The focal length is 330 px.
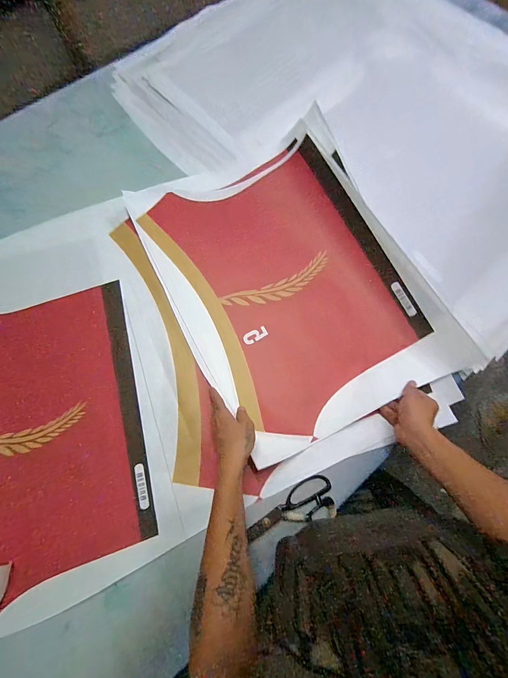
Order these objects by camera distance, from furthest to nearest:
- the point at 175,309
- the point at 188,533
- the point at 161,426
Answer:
the point at 175,309, the point at 161,426, the point at 188,533

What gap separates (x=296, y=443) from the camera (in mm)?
594

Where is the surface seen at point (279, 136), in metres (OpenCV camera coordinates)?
(0.062, -0.488, 0.795)

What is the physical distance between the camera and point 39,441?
618 millimetres

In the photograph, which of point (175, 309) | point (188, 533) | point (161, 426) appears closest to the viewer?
point (188, 533)

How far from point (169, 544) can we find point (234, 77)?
3.488 feet

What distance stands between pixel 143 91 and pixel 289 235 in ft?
1.919

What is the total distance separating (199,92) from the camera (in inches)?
33.79

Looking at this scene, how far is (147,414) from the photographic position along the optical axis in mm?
616

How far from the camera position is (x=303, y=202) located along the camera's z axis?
2.399 feet

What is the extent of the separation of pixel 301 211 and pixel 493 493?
603 millimetres

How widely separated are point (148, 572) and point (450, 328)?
0.671 m

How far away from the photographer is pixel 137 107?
0.858 meters

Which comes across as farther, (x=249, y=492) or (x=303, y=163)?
(x=303, y=163)

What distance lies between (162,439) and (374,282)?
0.512 m

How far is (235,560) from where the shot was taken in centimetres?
40.3

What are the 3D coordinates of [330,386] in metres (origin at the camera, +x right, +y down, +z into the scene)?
(0.149, 0.092, 0.640)

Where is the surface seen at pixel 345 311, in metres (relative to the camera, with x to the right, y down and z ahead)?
(0.189, -0.056, 0.677)

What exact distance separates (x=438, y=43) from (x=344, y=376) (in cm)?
95.6

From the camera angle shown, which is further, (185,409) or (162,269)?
(162,269)

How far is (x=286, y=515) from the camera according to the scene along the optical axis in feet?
1.811

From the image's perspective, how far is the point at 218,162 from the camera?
2.651 feet
